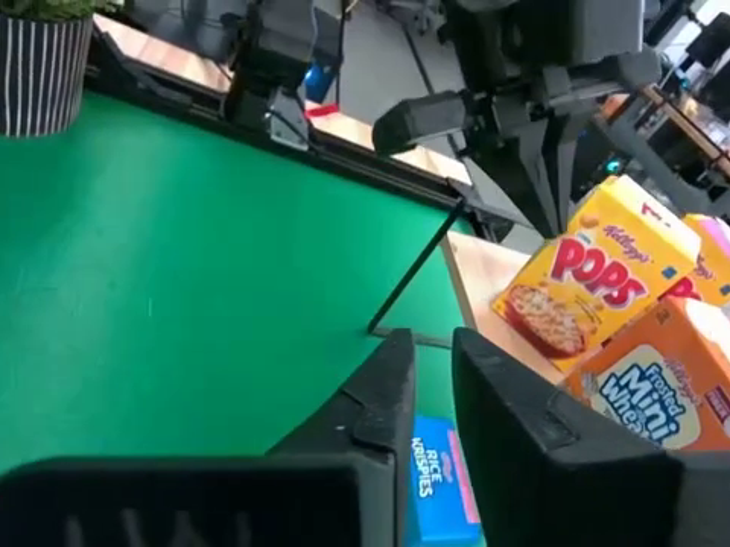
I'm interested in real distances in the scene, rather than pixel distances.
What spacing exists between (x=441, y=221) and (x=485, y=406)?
661mm

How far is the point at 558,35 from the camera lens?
0.231 metres

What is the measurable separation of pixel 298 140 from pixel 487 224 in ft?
1.016

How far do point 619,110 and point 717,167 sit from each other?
0.891 metres

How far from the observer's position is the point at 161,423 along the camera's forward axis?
1.168 feet

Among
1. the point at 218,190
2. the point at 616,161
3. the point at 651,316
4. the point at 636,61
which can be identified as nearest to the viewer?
the point at 651,316

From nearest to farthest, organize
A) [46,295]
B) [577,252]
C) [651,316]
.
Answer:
[651,316], [577,252], [46,295]

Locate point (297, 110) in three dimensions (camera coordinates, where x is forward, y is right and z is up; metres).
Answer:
(0.652, -0.087, 0.214)

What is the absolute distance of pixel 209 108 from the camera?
62.0 centimetres

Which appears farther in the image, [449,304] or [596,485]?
[449,304]

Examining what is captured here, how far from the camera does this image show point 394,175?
2.414ft

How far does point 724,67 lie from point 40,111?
4.531 m

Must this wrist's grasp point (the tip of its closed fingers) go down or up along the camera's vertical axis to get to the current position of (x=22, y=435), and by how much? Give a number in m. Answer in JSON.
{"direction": "down", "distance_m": 0.082}

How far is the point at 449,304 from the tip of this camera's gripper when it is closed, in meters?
0.498

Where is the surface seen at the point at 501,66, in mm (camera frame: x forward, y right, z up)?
(264, 75, 113)

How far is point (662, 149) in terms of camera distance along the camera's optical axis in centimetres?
335.4

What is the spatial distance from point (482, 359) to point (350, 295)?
445 millimetres

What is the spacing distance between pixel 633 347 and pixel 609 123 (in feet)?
12.862

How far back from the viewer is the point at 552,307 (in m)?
0.342

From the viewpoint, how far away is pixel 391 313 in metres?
0.540

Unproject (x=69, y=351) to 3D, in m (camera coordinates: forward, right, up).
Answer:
(0.361, -0.209, -0.056)

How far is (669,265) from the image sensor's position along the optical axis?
0.291 metres

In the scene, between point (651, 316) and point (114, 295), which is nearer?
point (651, 316)

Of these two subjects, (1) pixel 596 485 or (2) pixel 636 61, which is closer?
(1) pixel 596 485

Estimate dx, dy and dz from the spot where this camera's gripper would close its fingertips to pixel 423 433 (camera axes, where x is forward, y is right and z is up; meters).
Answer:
(0.182, 0.018, -0.077)

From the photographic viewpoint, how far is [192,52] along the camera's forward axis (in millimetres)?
713

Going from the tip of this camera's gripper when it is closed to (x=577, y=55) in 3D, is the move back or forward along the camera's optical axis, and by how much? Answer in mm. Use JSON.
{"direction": "forward", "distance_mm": 117}
